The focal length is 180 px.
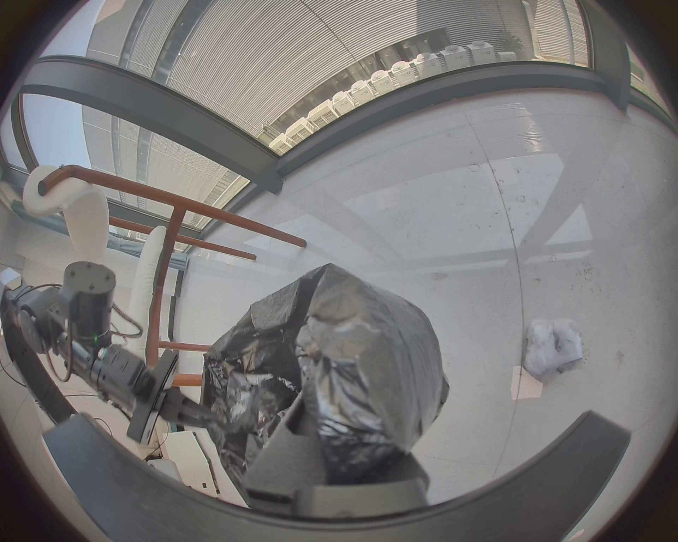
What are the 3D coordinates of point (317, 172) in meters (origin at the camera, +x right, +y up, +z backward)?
(-0.078, 0.385, -0.657)

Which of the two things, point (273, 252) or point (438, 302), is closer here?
point (438, 302)

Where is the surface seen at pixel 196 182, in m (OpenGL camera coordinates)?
(-0.912, 0.579, -0.930)

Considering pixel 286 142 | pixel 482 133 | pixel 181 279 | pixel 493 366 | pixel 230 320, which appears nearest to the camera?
pixel 493 366

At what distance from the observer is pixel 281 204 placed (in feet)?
2.512

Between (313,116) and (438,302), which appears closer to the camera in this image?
(438,302)

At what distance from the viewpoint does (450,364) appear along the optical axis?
11.63 inches

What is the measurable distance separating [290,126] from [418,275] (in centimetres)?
76.6

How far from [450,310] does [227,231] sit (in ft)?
4.378

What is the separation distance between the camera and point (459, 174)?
0.345m

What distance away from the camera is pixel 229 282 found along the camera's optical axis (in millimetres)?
954

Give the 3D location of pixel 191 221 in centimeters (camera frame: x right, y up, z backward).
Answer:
(-141.3, 48.7, -143.9)

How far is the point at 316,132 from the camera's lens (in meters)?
0.645

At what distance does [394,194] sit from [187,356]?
229.3cm

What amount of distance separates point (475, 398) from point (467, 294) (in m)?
0.205

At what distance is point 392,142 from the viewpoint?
47.3cm

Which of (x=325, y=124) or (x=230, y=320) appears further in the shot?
(x=230, y=320)

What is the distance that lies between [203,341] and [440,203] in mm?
1605

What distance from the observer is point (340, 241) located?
519 millimetres

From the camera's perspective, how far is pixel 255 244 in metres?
0.836

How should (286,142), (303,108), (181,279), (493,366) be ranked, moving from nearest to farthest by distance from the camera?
1. (493,366)
2. (303,108)
3. (286,142)
4. (181,279)

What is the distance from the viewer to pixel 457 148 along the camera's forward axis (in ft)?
1.154

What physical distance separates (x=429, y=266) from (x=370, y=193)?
0.869ft
